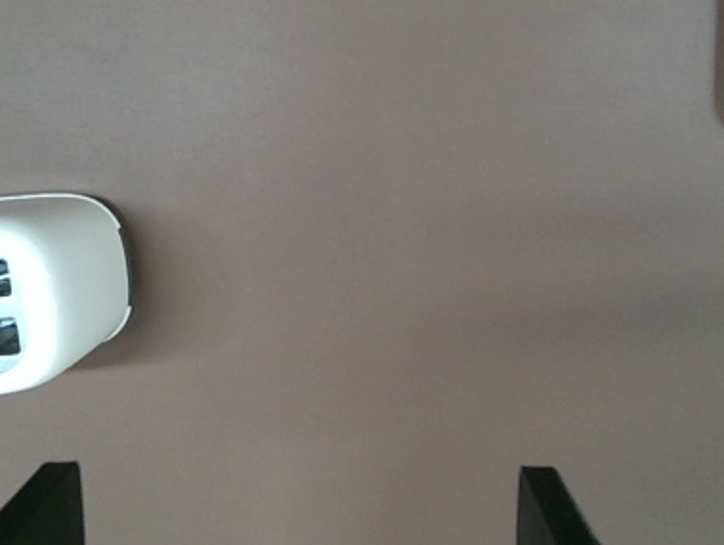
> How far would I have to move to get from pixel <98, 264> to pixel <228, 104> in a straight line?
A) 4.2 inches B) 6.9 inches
B)
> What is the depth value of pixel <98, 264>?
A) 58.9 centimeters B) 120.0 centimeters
A)
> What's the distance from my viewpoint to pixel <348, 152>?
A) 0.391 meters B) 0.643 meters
B)
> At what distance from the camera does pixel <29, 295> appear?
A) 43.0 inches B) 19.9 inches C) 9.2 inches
B)
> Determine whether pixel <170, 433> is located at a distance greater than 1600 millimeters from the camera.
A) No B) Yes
A)
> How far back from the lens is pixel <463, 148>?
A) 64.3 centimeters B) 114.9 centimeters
A)
